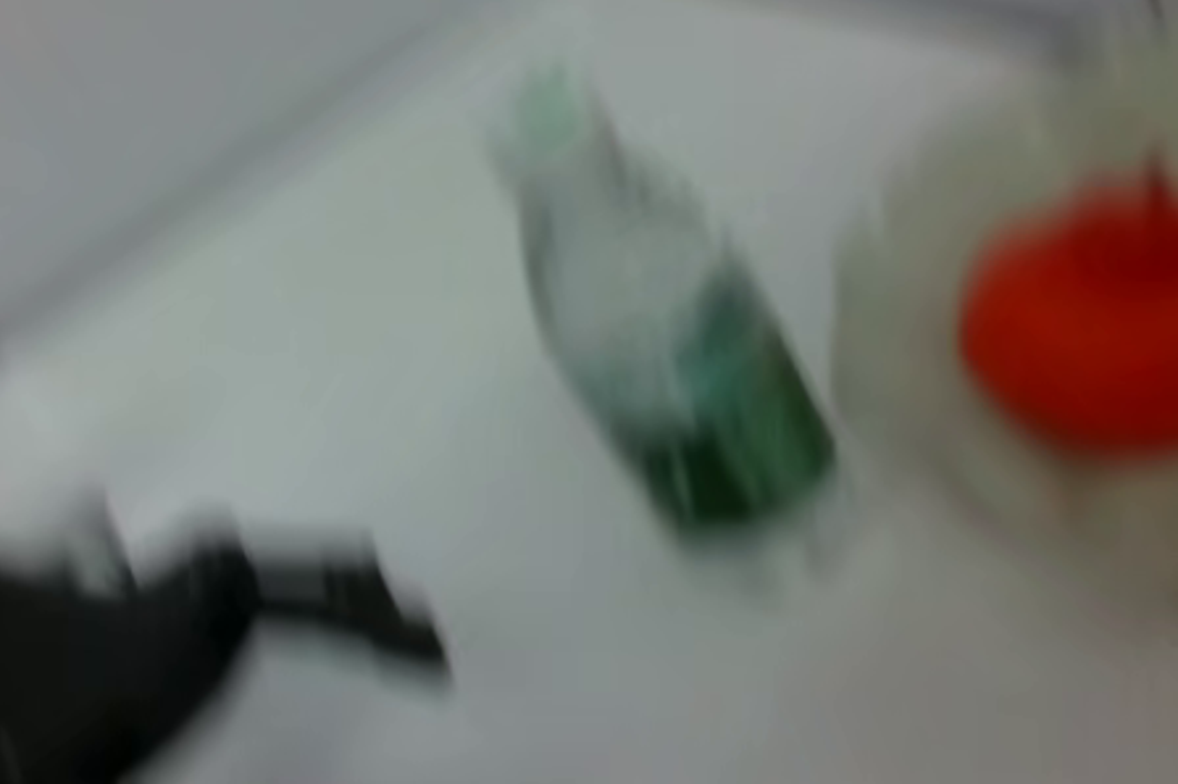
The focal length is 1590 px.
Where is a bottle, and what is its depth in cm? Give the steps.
Pixel: (656, 319)
Edges: (557, 360), (730, 245)
Apparent size = √((730 − 557)² + (360 − 245)²) = 208 px
Actual size ≈ 5.5 cm
Depth = focal length × actual size / apparent size = 1590 × 5.5 / 208 = 42.0 cm
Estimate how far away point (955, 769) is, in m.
0.380
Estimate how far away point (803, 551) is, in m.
0.449
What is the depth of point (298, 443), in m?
0.593
